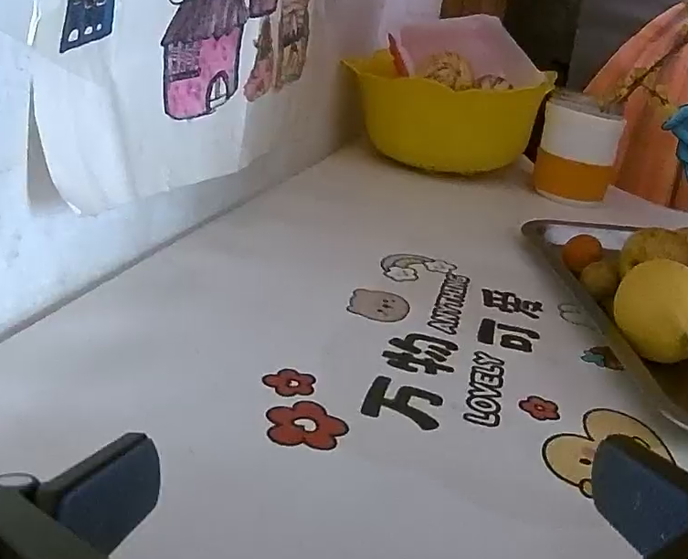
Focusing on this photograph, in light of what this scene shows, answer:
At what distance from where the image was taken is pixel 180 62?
0.349 metres

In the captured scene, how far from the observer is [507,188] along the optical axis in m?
0.649

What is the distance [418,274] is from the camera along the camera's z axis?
0.413 m

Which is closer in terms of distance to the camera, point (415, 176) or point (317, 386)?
point (317, 386)

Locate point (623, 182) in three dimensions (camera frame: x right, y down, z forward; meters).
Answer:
(0.423, -0.148, 0.962)

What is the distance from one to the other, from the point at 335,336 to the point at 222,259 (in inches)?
3.86

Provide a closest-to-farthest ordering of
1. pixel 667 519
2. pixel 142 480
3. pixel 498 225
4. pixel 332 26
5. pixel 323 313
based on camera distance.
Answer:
1. pixel 667 519
2. pixel 142 480
3. pixel 323 313
4. pixel 498 225
5. pixel 332 26

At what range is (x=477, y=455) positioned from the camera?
0.248m

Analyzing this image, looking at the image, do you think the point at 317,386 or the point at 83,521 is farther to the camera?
the point at 317,386

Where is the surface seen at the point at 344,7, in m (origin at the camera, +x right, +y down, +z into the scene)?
(-0.001, -0.267, 0.629)

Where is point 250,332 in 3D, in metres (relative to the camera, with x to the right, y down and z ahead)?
(-0.043, 0.024, 0.312)

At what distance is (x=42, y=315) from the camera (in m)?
0.296

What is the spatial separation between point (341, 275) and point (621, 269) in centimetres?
17.5

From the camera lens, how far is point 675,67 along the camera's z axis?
87.6 cm

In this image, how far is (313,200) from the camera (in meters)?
0.523

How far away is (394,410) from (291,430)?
0.045 meters

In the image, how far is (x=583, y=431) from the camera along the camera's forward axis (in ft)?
0.888

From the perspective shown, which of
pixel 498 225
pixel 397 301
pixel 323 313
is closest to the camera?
pixel 323 313

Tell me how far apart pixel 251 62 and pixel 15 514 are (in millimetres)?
370

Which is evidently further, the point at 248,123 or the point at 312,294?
the point at 248,123

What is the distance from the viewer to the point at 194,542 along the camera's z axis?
0.186 m

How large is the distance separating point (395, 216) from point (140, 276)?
228 mm

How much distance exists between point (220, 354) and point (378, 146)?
42.5 cm
